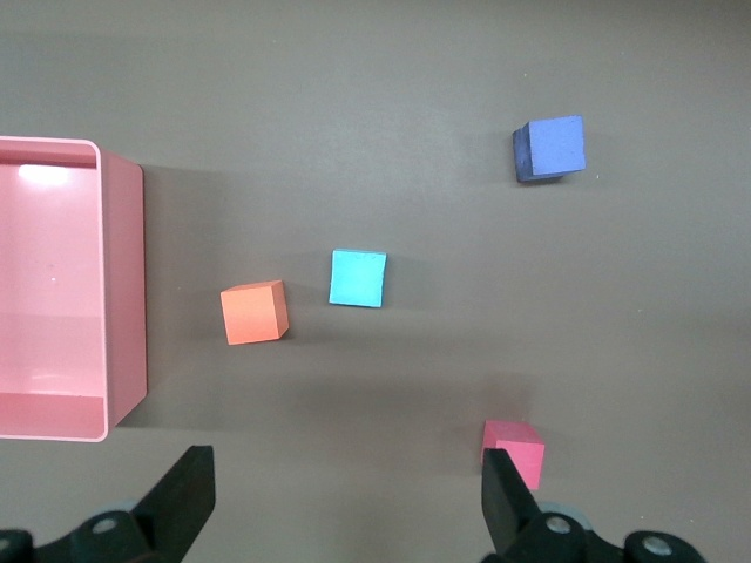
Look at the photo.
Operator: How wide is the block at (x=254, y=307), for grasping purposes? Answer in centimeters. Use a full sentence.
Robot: The estimated width of the block at (x=254, y=307) is 6.9 centimeters.
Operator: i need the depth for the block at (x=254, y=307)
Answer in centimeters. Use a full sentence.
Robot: The camera sees the block at (x=254, y=307) at a depth of 51.2 centimeters.
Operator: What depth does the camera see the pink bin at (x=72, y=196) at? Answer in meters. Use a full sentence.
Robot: From the lens, the pink bin at (x=72, y=196) is about 0.558 meters away.
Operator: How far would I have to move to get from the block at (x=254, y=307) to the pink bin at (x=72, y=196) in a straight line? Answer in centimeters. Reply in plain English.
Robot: Straight-line distance, the block at (x=254, y=307) to the pink bin at (x=72, y=196): 27.9 centimeters.
